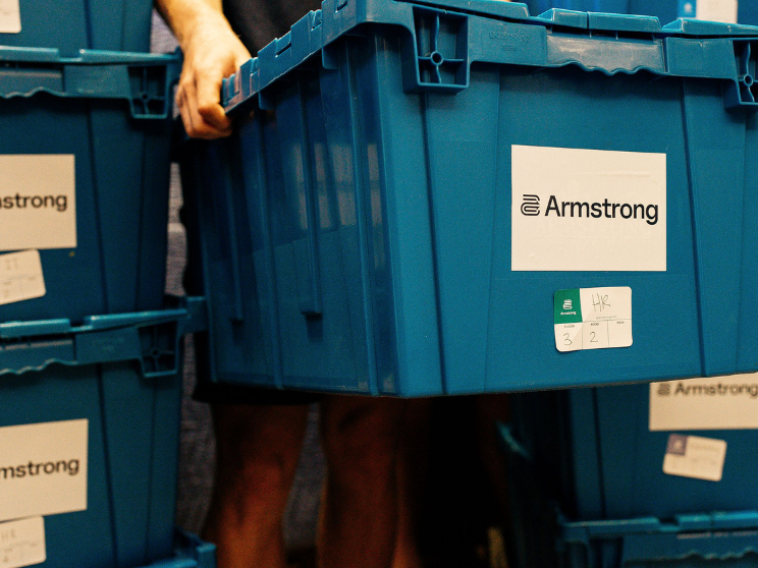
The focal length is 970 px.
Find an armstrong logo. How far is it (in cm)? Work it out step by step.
Pixel: (591, 209)
Edge pixels: (520, 207), (658, 213)
Apparent size = sqrt((658 - 520)^2 + (213 - 207)^2) = 138 px
True size ≈ 13.2 cm
Depth = focal length * true size / apparent size = 970 * 13.2 / 138 = 92.8 cm
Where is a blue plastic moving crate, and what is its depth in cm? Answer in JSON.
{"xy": [464, 194], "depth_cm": 87.3}
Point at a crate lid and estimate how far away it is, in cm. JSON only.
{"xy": [520, 42], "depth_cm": 89.1}
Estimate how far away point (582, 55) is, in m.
0.916
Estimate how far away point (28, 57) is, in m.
1.140
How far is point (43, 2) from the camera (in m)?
1.175
